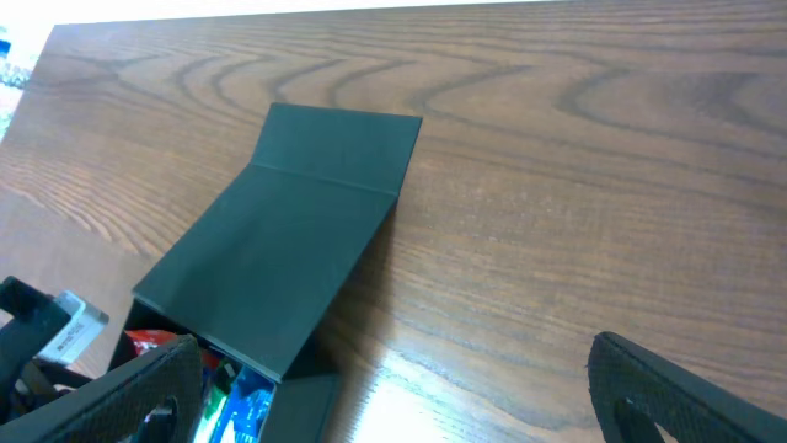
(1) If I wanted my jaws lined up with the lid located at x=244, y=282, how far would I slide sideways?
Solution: Left by 0.129 m
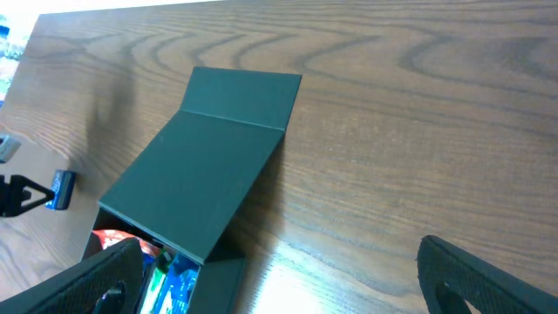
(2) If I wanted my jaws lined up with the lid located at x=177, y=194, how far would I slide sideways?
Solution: Left by 0.123 m
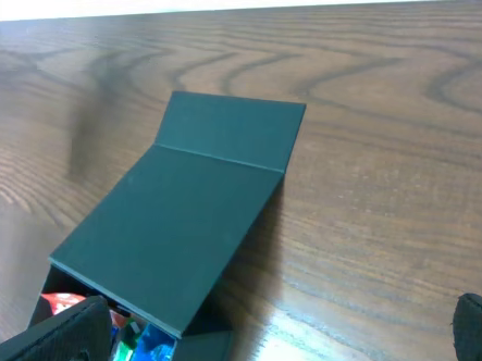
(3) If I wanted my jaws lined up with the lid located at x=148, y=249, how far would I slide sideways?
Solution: Left by 0.129 m
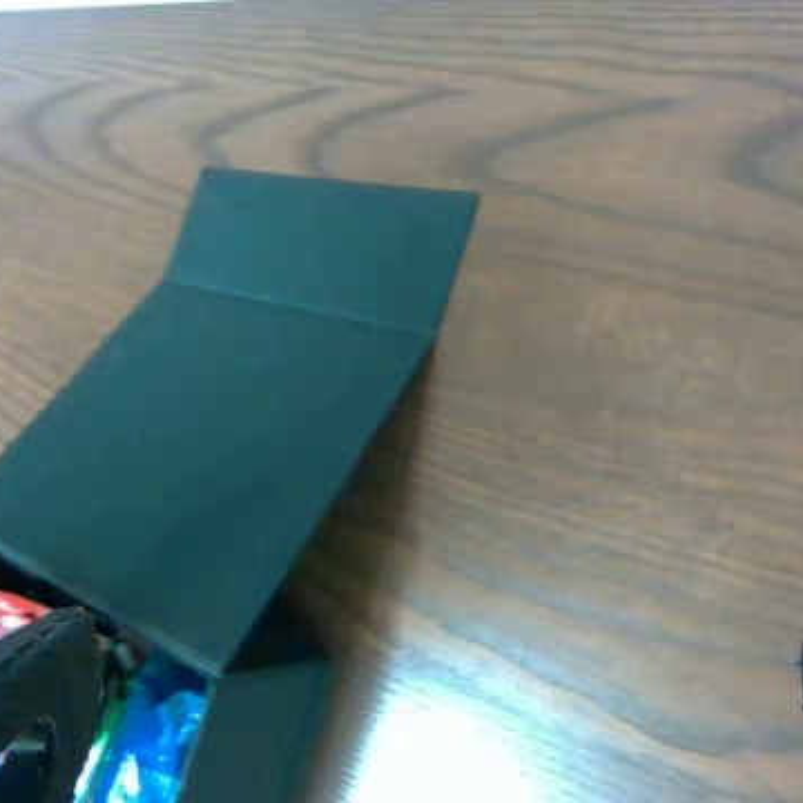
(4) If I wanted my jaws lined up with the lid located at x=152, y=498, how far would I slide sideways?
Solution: Left by 0.139 m
